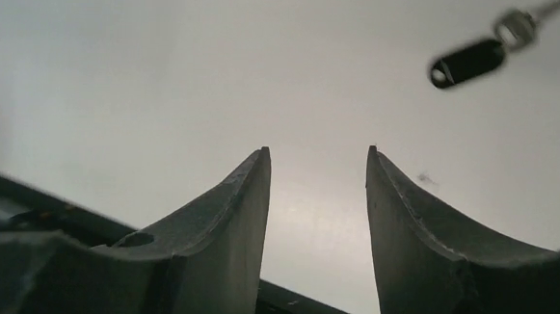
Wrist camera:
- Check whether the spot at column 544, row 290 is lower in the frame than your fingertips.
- Yes.
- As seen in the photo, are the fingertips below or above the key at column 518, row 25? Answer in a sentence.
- In the photo, the fingertips are below the key at column 518, row 25.
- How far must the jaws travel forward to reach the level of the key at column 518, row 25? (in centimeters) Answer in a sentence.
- Projected onto the approach axis, the distance from the fingertips to the key at column 518, row 25 comes to 12.3 cm.
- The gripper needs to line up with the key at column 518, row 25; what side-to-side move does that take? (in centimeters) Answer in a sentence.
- Seen from the wrist camera, the key at column 518, row 25 is offset from the fingertips by 12.4 cm right.
